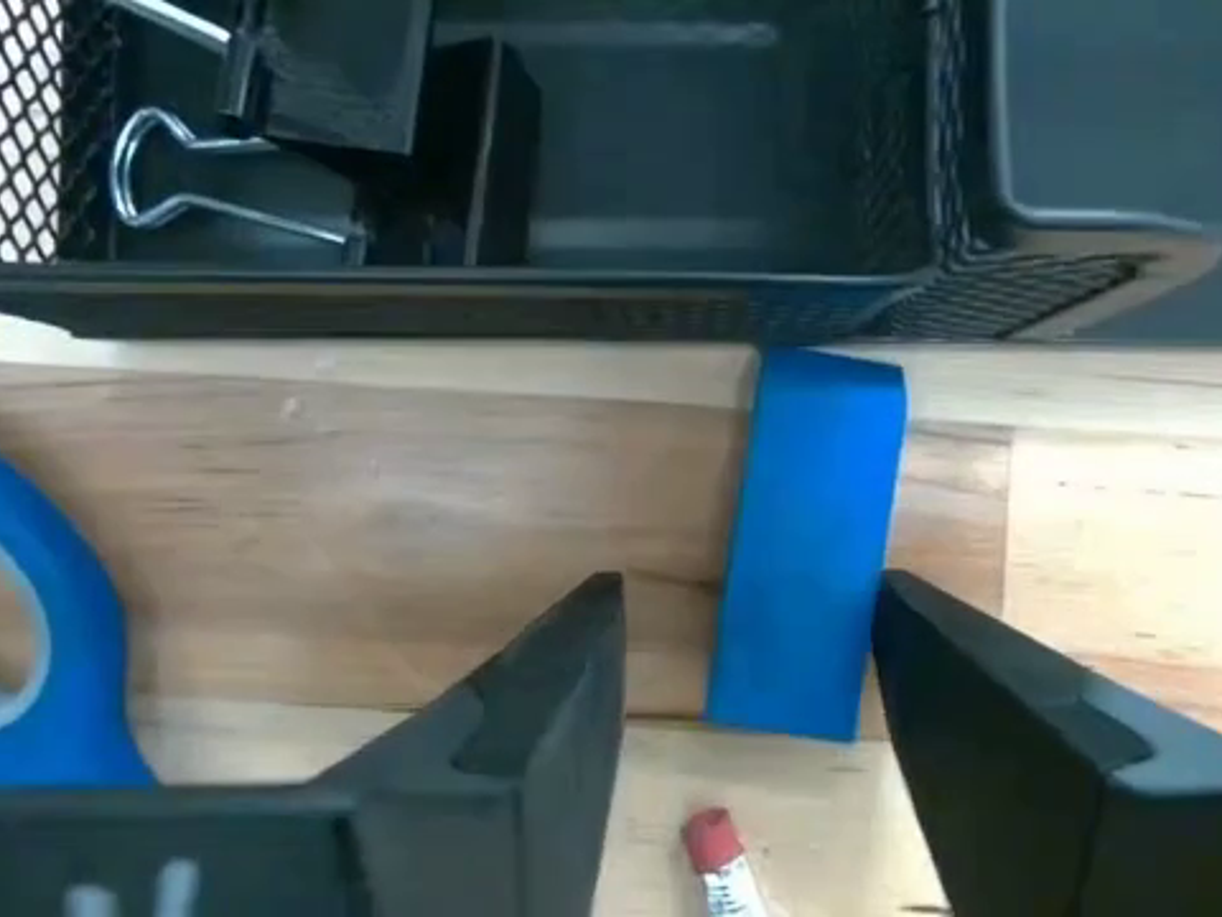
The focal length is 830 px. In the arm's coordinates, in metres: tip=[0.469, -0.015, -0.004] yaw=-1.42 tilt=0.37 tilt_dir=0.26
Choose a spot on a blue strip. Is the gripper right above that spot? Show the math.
Blue strip: at (808, 541)
Where the gripper would land: (758, 601)
Offset right in the picture ≈ 0.006 m
Offset up in the picture ≈ 0.008 m
Picture right, in the arm's axes = (cos(yaw), sin(yaw)) = (cos(-1.42), sin(-1.42)) = (0.150, -0.989)
Picture up, in the arm's axes = (-sin(yaw), cos(yaw)) = (0.989, 0.150)
Move = offset right × picture right + offset up × picture up = 0.006 × (0.150, -0.989) + 0.008 × (0.989, 0.150) = (0.009, -0.005) m
New position = tip + move = (0.469, -0.015) + (0.009, -0.005) = (0.478, -0.020) m
Length of the move = √(0.009² + (-0.005)²) = 0.010 m
Lined up (within 0.02 m)? 0.010 < 0.02, so yes
